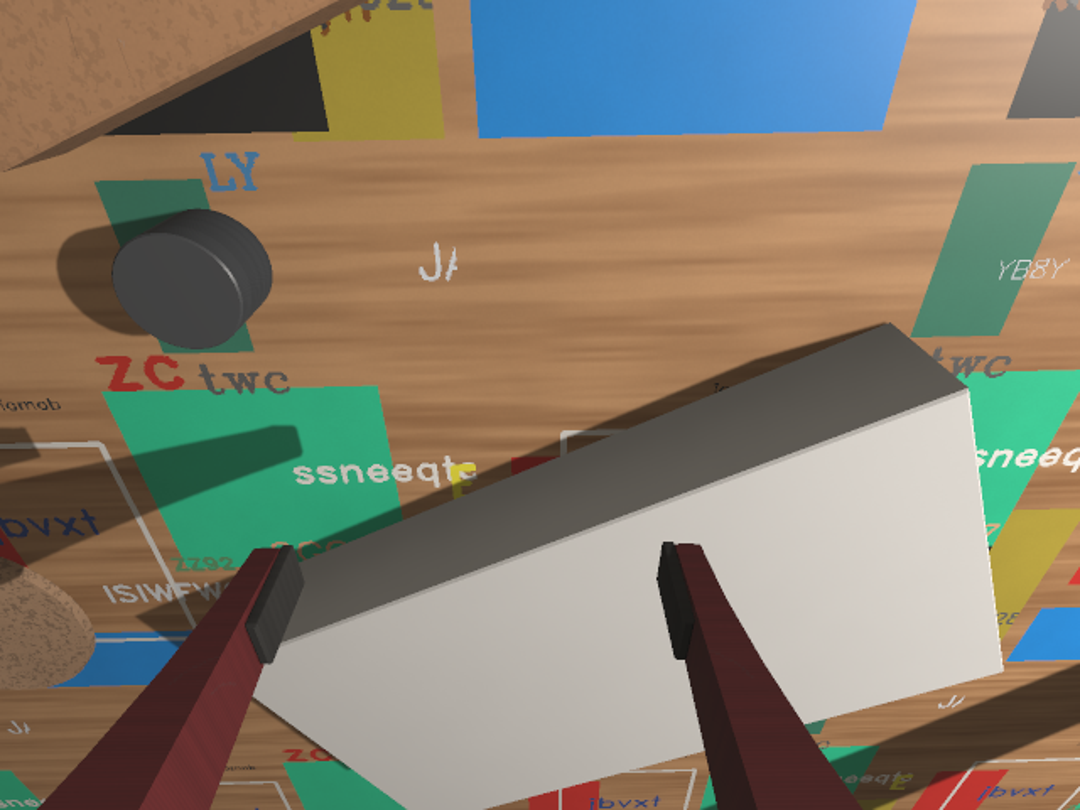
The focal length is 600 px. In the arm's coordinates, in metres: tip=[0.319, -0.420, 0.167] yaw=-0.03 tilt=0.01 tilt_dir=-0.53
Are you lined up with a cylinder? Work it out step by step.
Cylinder: at (193, 279)
Where the gripper would land: (497, 352)
Offset right in the picture: about -0.071 m
Offset up in the picture: about 0.032 m
Picture right, in the arm's axes = (cos(yaw), sin(yaw)) = (cos(-0.03), sin(-0.03)) = (1.000, -0.030)
Picture up, in the arm's axes = (-sin(yaw), cos(yaw)) = (0.030, 1.000)
Move = offset right * picture right + offset up * picture up = -0.071 * (1.000, -0.030) + 0.032 * (0.030, 1.000) = (-0.070, 0.034) m
Target = tip + move = (0.319, -0.420) + (-0.070, 0.034) = (0.249, -0.386) m
Distance to move = sqrt((-0.070)^2 + 0.034^2) = 0.078 m
Lined up (within 0.02 m)? 0.078 >= 0.02, so no
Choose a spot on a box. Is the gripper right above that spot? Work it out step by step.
Box: at (564, 608)
Where the gripper would land: (497, 352)
Offset right in the picture: about 0.019 m
Offset up in the picture: about -0.069 m
Picture right, in the arm's axes = (cos(yaw), sin(yaw)) = (cos(-0.03), sin(-0.03)) = (1.000, -0.030)
Picture up, in the arm's axes = (-sin(yaw), cos(yaw)) = (0.030, 1.000)
Move = offset right * picture right + offset up * picture up = 0.019 * (1.000, -0.030) + (-0.069) * (0.030, 1.000) = (0.017, -0.070) m
Target = tip + move = (0.319, -0.420) + (0.017, -0.070) = (0.336, -0.490) m
Distance to move = sqrt(0.017^2 + (-0.070)^2) = 0.072 m
Lined up (within 0.02 m)? 0.072 >= 0.02, so no
